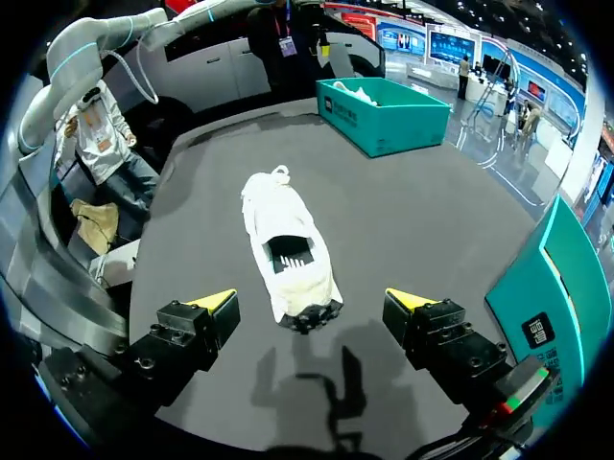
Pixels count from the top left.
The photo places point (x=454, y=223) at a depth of 33.3 centimetres.
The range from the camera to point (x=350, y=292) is 27.3 centimetres.
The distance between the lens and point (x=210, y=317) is 8.1 centimetres.
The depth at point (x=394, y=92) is 62.9 centimetres.
